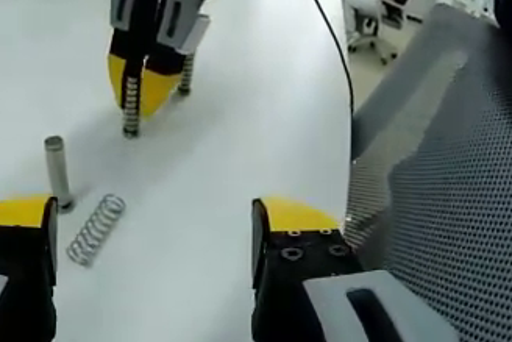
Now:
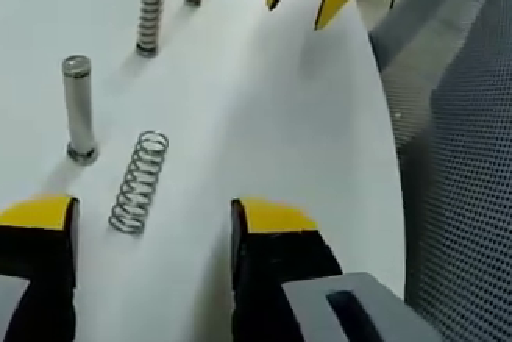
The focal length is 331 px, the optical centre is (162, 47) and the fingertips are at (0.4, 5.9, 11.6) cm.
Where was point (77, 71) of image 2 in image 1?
[54, 146]
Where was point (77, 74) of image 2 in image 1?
[54, 148]
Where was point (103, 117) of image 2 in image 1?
[81, 182]
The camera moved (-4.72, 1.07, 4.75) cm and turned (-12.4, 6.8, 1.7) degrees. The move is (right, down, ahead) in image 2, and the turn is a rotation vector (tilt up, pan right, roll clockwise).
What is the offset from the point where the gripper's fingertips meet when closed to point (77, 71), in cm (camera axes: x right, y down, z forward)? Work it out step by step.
Same point in image 1: (54, 146)
Lens distortion: too large to triangulate
Depth by eye ≈ 12.5 cm
Right of the camera = (x − centre x) × depth ÷ focal length = (77 − 162) × 12.5 ÷ 331 = -3.2 cm
Down from the camera = (y − centre y) × depth ÷ focal length = (71 − 47) × 12.5 ÷ 331 = 0.9 cm
From the fingertips = (right, down, depth) − fingertips = (-3.2, 0.9, 12.5) − (0.4, 5.9, 11.6) = (-3.6, -5.0, 0.9) cm
If I closed now, would that point be between the fingertips? no
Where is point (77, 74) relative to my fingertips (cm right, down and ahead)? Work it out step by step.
Same point in image 1: (54, 148)
Lens distortion: too large to triangulate
Depth by eye ≈ 12.5 cm
Right of the camera = (x − centre x) × depth ÷ focal length = (77 − 162) × 12.5 ÷ 331 = -3.2 cm
Down from the camera = (y − centre y) × depth ÷ focal length = (74 − 47) × 12.5 ÷ 331 = 1.0 cm
From the fingertips = (right, down, depth) − fingertips = (-3.2, 1.0, 12.5) − (0.4, 5.9, 11.6) = (-3.6, -4.9, 0.9) cm
If I closed now, would that point be between the fingertips? no
